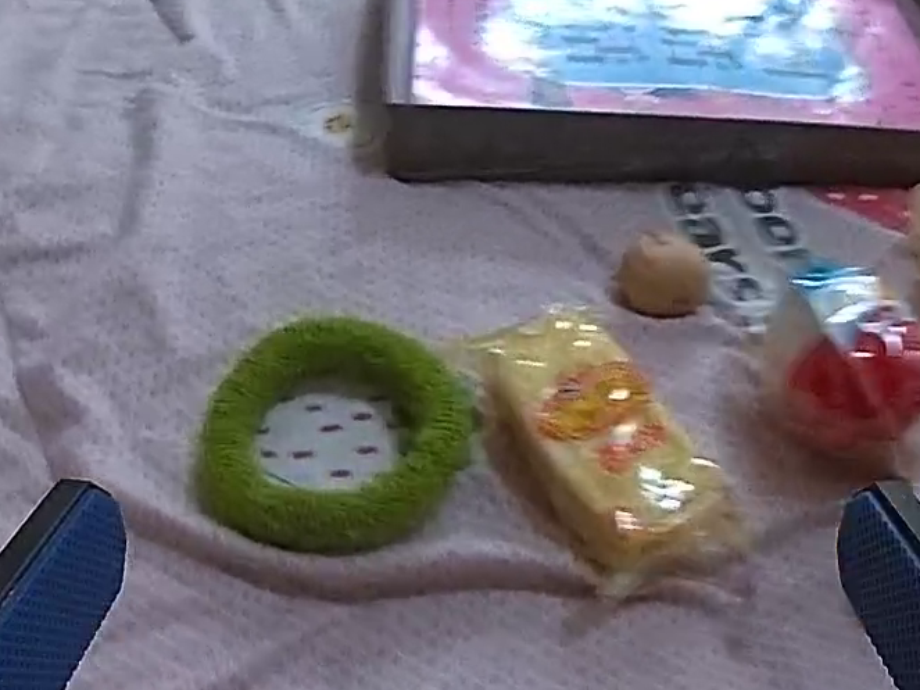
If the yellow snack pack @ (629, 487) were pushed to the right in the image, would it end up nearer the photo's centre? no
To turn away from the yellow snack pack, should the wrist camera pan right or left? left
